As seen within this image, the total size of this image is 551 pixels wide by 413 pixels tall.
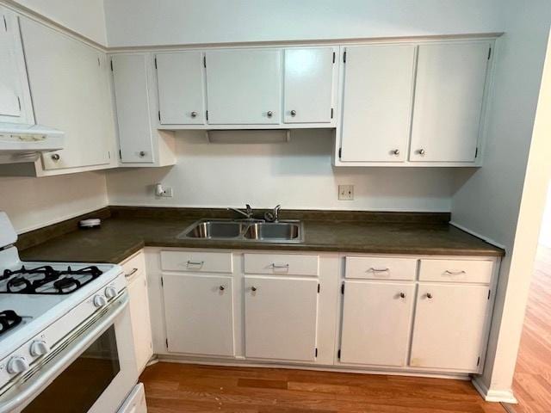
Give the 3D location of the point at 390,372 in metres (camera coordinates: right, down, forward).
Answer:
(0.77, 1.12, 1.90)

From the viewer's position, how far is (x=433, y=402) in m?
1.70

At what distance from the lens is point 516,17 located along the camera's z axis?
154 centimetres

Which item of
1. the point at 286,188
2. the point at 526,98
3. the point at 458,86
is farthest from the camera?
the point at 286,188

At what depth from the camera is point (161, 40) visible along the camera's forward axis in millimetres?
1818

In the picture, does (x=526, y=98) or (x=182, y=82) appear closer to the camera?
(x=526, y=98)

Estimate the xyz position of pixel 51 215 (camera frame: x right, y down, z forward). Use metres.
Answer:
(-1.45, 0.06, 1.84)

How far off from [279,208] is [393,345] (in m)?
1.20

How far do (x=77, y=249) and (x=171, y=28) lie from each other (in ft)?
4.81

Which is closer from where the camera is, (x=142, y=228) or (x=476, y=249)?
(x=476, y=249)

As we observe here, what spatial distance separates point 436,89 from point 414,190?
0.73 meters

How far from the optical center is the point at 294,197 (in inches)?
88.3

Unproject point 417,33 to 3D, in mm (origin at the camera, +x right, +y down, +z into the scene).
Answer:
(841, -1025, 1687)

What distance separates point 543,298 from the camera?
282 centimetres

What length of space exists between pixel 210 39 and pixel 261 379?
2.22 metres

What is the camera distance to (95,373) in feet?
3.81

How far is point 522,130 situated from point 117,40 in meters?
2.44

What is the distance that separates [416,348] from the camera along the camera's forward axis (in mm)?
1777

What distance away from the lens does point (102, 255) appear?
1.52 m

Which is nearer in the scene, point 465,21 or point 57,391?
point 57,391

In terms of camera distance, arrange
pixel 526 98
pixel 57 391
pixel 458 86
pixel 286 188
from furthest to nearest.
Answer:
pixel 286 188, pixel 458 86, pixel 526 98, pixel 57 391

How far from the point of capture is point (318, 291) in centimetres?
176

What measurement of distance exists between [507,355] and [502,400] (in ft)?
0.95
